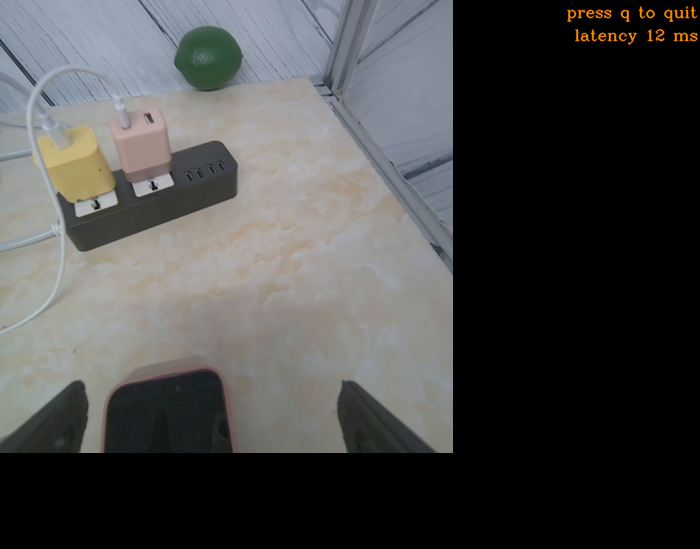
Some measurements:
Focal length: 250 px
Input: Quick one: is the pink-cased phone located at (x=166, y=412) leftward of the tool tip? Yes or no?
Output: yes
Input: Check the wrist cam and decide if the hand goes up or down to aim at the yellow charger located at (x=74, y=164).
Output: up
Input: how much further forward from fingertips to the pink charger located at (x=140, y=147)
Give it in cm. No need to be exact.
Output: around 13 centimetres
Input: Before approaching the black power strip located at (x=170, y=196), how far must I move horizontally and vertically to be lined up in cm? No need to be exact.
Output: left: 4 centimetres and up: 2 centimetres
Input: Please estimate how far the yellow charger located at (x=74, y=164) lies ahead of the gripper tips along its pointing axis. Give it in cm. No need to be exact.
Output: around 11 centimetres
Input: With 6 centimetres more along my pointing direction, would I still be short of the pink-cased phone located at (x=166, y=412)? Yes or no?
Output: no
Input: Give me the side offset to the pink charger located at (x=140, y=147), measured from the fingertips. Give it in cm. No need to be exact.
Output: left: 6 centimetres
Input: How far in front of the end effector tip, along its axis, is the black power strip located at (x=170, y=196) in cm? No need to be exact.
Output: around 14 centimetres
